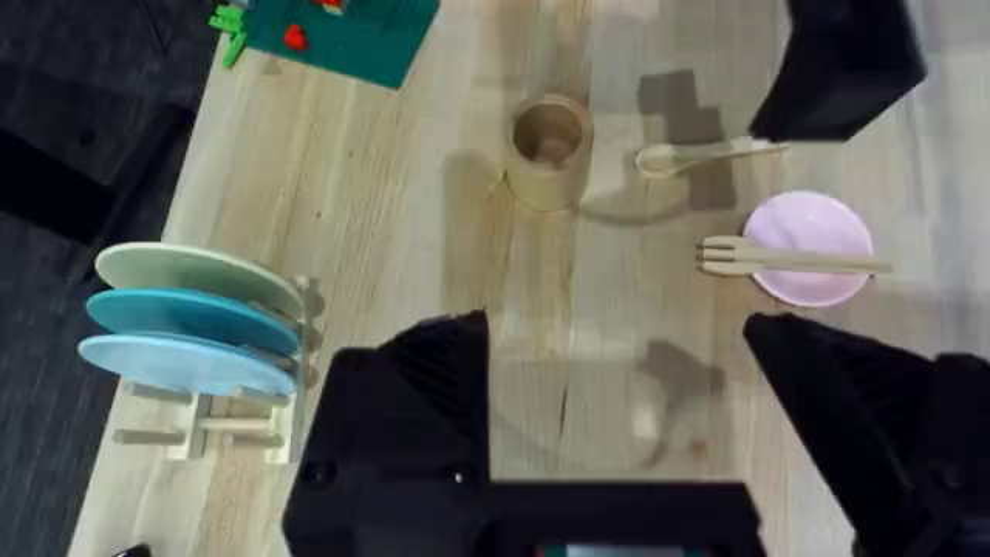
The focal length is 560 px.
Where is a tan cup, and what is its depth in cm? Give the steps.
Location: (551, 133)
Edge pixels: (544, 210), (554, 94)
Size in pixels = sqrt((554 - 544)^2 + (210 - 94)^2) = 116 px
Actual size ≈ 7.7 cm
Distance from the camera = focal length * actual size / size in pixels = 560 * 7.7 / 116 = 37.2 cm
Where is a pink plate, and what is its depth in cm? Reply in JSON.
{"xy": [802, 222], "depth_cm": 37.5}
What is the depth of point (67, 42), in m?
1.531
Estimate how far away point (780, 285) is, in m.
0.361
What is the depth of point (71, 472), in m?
1.192
